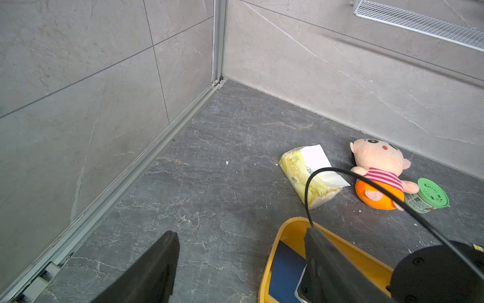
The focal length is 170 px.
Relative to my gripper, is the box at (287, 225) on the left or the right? That's right.
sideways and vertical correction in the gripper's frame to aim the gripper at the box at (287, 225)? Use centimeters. You'd move 7.9 centimeters right and 15.8 centimeters down.
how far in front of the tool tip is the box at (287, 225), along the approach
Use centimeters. Something like 13.7 centimeters.
